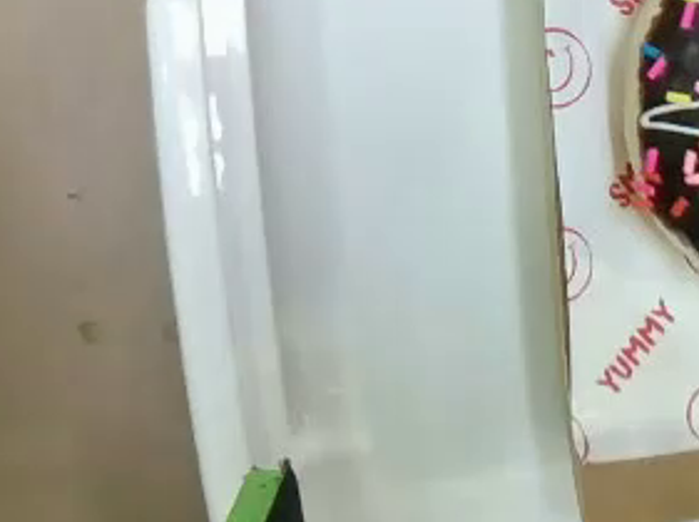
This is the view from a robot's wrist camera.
Question: Estimate the true distance between the surface at <426, 167> and the surface at <36, 18>. I need it in cm. Roughly is fine.
Answer: 9 cm.

Question: Please tell me the depth of the surface at <36, 18> as seen from the camera. I need it in cm. Roughly is fine.
Answer: 18 cm.

Question: If you measured straight from the surface at <100, 369> to the surface at <120, 269> with a ruler, what would you get (cm)? Roughly is fine.
Answer: 2 cm.

Question: How far into the scene is the surface at <598, 446>, counting from the camera (cm)? Roughly is fine.
Answer: 20 cm.

Question: the depth at the surface at <100, 369> (cm)? Roughly is fine.
Answer: 19 cm.

